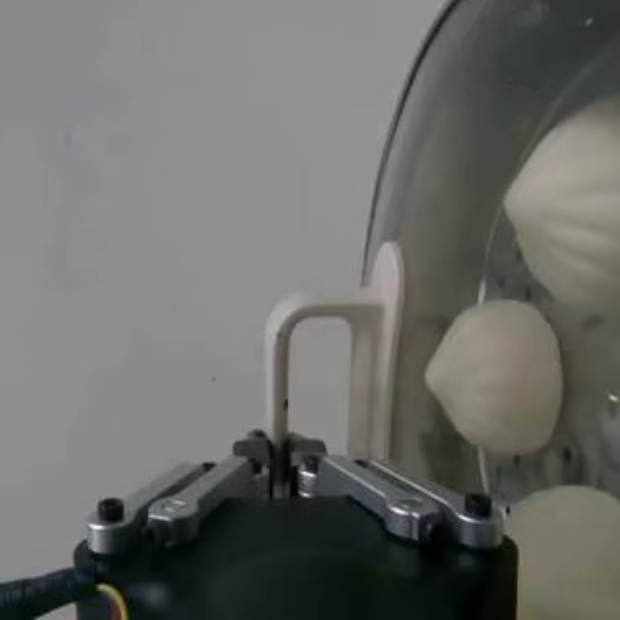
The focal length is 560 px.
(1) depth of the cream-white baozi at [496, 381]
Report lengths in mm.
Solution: It's about 263 millimetres away.
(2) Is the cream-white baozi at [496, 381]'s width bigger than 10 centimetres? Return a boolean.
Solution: false
